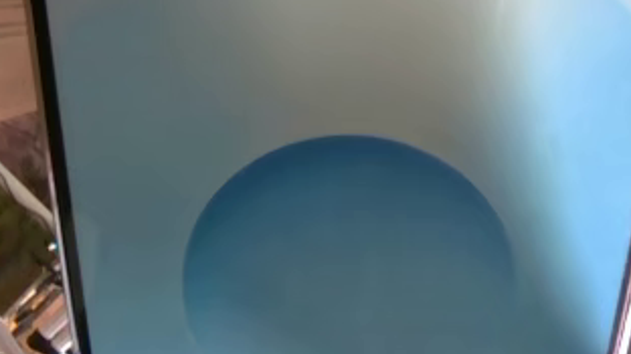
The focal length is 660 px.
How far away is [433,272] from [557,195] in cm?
1.7

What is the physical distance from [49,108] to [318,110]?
31mm

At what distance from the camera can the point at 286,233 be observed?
0.079m

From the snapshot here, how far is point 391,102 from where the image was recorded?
2.91 inches

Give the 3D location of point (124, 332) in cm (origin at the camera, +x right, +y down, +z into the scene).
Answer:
(-2.4, 2.0, 8.4)

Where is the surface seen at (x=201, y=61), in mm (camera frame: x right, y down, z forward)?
(-13, -13, 74)

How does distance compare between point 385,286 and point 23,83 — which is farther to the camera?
point 23,83

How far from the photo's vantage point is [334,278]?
0.081 meters

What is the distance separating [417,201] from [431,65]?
0.016 m

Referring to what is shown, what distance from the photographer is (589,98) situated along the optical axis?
0.072 meters

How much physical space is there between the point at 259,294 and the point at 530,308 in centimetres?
3.4

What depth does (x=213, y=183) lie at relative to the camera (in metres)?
0.078

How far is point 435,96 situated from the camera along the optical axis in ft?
0.241

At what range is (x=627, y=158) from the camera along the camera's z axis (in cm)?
7.3

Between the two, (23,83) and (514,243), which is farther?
(23,83)

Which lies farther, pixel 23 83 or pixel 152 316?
pixel 23 83

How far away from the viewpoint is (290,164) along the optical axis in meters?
0.077

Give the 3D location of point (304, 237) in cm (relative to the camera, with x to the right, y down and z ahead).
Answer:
(-0.1, 0.7, 7.9)

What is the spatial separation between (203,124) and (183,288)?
2.1cm

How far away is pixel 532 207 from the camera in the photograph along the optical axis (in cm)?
7.6
